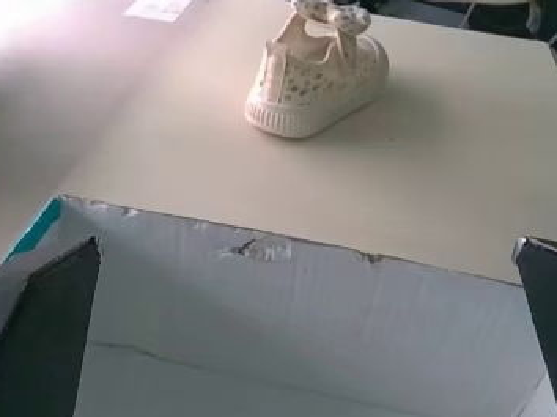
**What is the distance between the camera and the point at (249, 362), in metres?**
about 0.268 metres

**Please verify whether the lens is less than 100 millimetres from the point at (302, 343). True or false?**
false

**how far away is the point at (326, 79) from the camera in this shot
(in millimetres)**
about 467 millimetres

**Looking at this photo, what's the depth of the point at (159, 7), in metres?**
about 0.655 metres

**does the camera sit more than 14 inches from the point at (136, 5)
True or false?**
true

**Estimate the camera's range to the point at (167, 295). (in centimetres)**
about 25.3 centimetres

